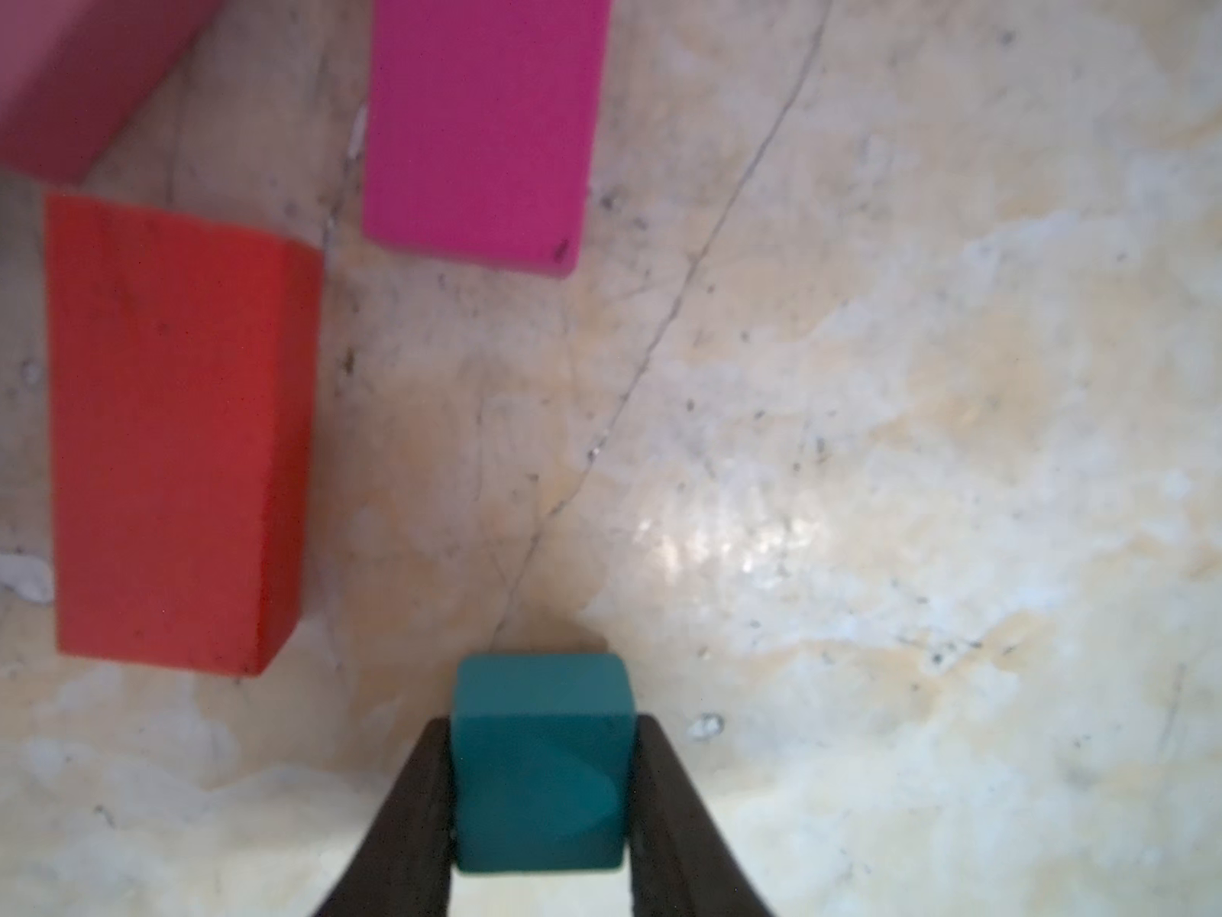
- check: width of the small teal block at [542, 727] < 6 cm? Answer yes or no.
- yes
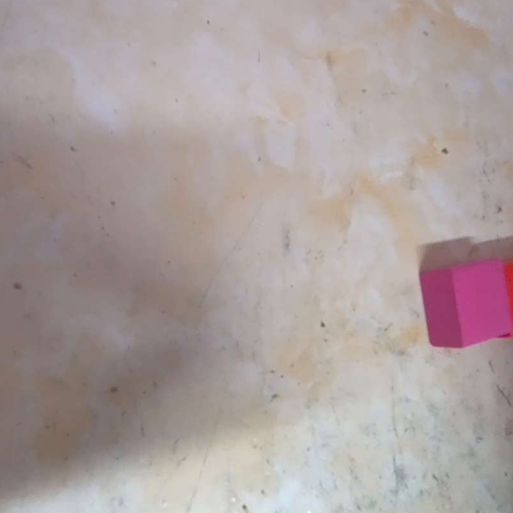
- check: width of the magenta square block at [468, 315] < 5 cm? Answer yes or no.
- yes
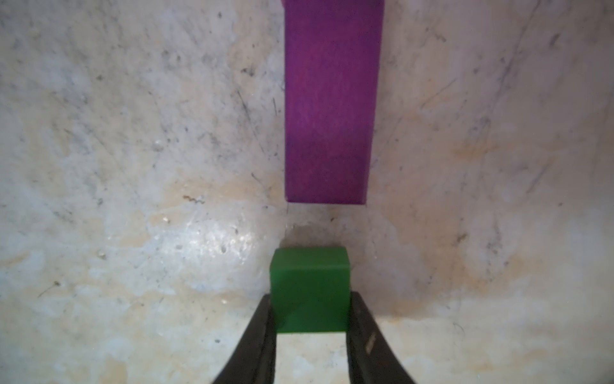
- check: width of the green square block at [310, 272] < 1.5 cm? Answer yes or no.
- no
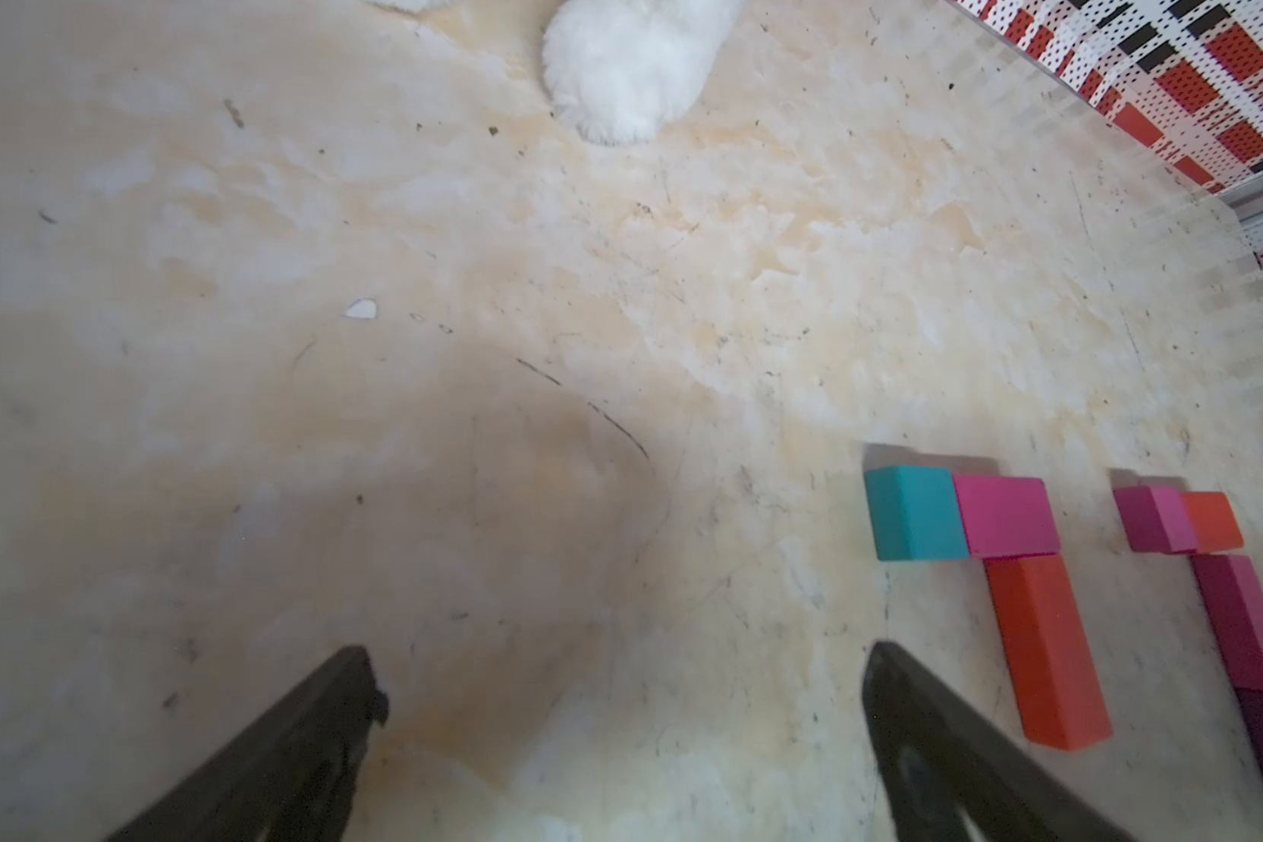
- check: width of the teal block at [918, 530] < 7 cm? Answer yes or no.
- yes
